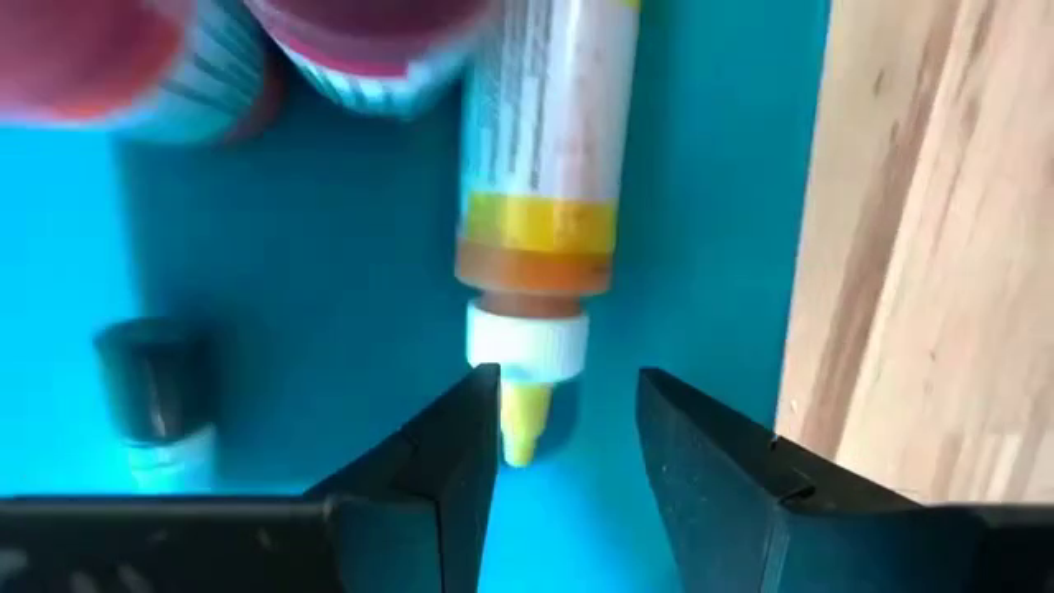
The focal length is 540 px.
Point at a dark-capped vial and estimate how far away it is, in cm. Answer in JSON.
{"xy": [152, 379], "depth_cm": 10.5}
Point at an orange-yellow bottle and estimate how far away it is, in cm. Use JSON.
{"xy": [537, 180], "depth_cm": 9.5}
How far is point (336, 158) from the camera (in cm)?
11.3
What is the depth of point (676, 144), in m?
0.134
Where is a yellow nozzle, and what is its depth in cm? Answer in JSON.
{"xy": [524, 434], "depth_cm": 11.2}
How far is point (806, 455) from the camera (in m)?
0.070
